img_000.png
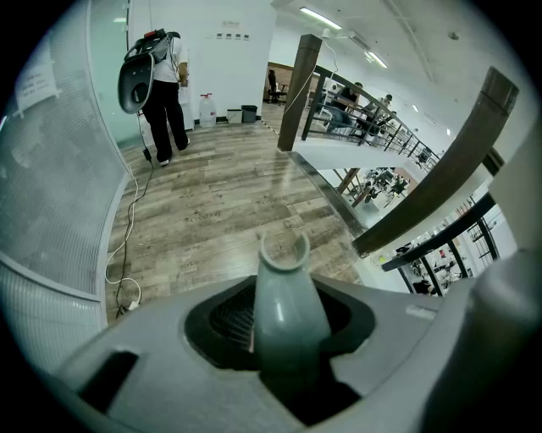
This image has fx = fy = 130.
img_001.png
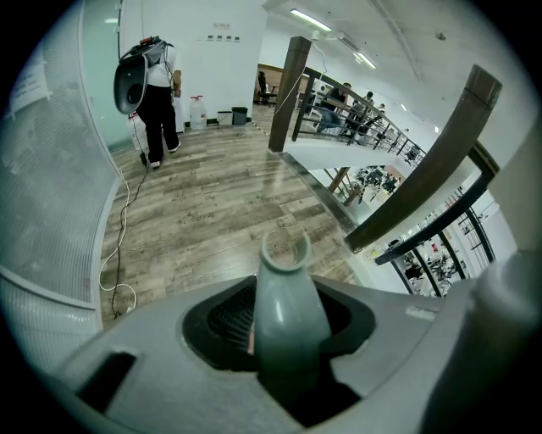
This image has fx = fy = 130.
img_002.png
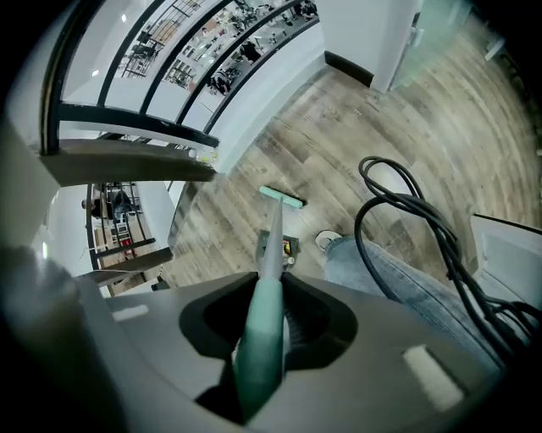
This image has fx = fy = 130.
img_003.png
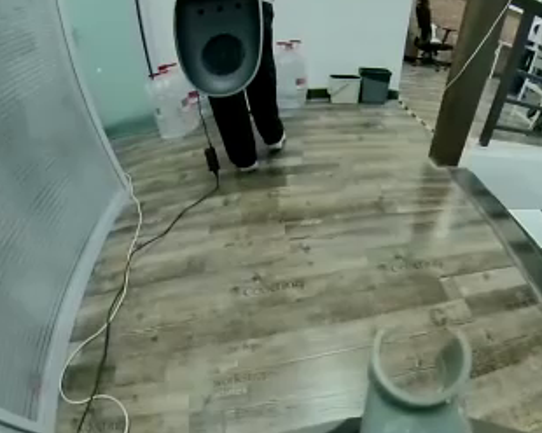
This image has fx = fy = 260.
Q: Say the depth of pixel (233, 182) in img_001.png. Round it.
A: 115cm.
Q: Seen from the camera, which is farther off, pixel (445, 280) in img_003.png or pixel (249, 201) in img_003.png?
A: Pixel (249, 201) in img_003.png.
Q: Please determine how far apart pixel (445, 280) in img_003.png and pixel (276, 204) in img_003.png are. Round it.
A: 87cm.
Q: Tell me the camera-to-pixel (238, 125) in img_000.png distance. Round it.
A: 203cm.
